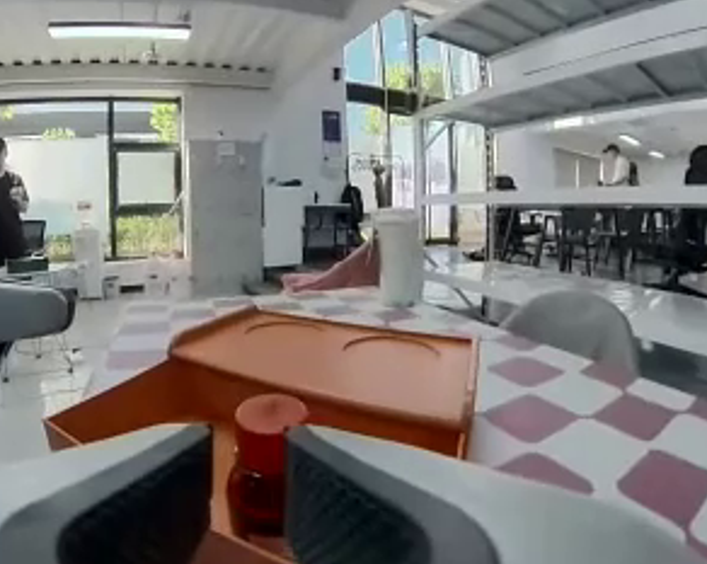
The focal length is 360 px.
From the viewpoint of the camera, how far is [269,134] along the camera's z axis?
440.6 centimetres

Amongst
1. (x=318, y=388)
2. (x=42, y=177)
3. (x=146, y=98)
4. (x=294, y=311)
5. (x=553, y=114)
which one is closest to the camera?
(x=318, y=388)

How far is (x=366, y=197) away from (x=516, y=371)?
17.146 ft

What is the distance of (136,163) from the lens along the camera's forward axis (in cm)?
383.0

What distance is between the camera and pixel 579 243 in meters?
3.40

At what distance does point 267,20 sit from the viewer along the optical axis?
296.4cm

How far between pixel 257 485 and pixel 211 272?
13.525 feet

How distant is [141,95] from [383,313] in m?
4.61

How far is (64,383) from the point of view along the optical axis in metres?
1.67

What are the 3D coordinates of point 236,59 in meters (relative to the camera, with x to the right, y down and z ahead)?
(-1.289, -2.679, 3.746)

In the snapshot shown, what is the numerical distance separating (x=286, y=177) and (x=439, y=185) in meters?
2.98

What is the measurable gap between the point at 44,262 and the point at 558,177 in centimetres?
873.8

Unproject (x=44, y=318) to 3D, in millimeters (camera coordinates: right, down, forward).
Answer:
(-155, 22, 144)

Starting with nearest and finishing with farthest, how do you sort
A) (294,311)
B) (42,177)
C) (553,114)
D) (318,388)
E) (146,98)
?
(318,388) → (294,311) → (553,114) → (42,177) → (146,98)

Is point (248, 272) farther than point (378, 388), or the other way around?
point (248, 272)

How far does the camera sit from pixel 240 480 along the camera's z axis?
5.73 inches

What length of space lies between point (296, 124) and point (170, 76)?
175.4cm

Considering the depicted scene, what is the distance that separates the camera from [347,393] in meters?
0.25

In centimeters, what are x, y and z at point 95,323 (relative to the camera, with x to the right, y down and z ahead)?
(-224.3, 41.5, 270.6)

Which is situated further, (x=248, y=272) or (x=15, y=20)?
(x=248, y=272)

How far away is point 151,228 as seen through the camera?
408.8 cm

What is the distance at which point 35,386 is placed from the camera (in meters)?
1.57

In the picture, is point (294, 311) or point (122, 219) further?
point (122, 219)
